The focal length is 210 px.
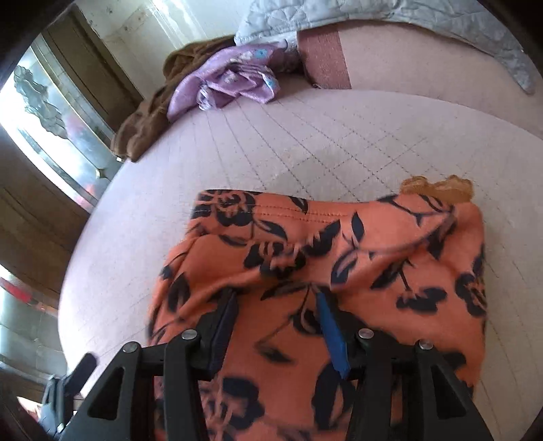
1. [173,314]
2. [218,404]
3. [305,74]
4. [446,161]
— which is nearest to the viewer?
[218,404]

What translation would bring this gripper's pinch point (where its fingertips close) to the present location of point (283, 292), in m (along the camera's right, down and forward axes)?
(0.004, -0.006, -0.013)

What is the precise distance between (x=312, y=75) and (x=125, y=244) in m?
0.48

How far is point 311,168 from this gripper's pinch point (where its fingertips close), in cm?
14.5

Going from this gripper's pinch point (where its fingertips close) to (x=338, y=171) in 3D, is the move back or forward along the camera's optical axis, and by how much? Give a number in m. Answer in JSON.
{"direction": "forward", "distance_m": 0.070}

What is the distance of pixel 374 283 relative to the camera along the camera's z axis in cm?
9.8

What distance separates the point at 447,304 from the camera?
0.242ft

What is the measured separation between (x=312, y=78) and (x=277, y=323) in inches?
18.68

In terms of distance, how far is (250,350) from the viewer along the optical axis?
95 mm

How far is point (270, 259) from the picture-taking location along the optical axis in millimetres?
123

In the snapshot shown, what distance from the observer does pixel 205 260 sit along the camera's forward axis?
12.6 centimetres

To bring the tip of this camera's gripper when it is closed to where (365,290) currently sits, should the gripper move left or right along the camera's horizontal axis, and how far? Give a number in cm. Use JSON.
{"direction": "right", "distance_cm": 4.6}

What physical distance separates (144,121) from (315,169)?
1.630ft

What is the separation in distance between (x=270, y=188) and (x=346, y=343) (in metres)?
0.17

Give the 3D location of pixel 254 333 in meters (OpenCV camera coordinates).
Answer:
(-0.011, 0.050, 0.101)

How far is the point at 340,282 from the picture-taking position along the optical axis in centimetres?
10.4

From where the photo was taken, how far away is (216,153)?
0.948 ft

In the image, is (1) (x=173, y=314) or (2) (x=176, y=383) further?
(1) (x=173, y=314)

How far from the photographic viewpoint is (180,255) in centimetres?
13.1

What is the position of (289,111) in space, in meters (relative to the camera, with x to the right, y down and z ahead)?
(0.024, -0.211, 0.298)

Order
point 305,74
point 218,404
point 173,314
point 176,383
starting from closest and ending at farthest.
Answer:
point 176,383, point 218,404, point 173,314, point 305,74

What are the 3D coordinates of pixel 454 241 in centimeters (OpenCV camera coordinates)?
(10.0, 0.2, 8.5)

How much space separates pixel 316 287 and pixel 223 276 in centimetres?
5.6

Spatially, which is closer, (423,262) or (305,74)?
(423,262)

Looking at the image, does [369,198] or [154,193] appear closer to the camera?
[369,198]

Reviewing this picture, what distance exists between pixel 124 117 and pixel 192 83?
0.69 meters

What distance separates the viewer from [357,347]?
0.233ft
